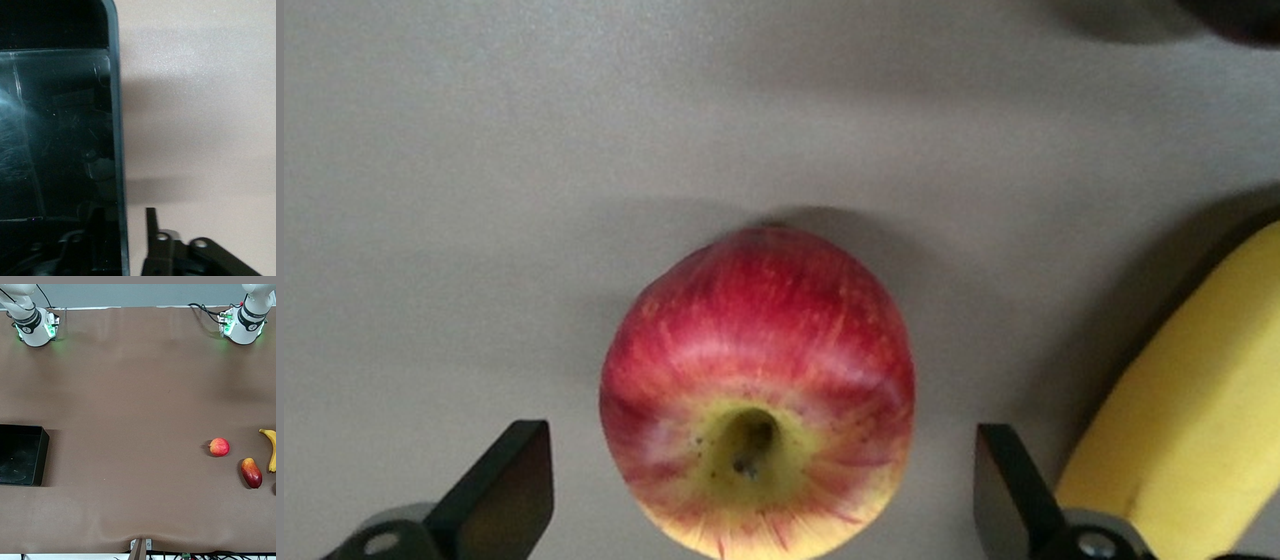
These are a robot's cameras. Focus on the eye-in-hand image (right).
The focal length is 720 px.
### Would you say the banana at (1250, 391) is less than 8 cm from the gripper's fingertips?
no

